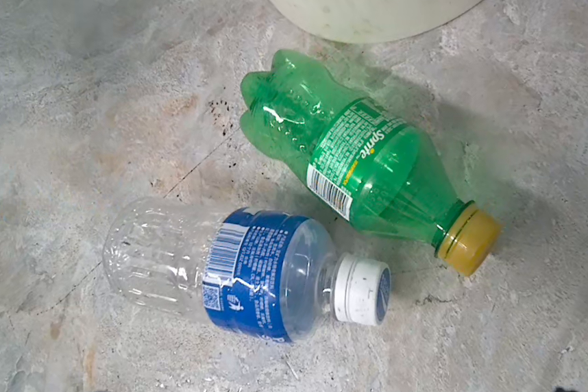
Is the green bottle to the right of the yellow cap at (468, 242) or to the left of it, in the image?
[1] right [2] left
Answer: [2]
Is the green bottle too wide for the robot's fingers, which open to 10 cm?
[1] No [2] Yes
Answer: [1]
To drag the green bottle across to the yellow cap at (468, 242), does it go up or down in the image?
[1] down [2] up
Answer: [1]
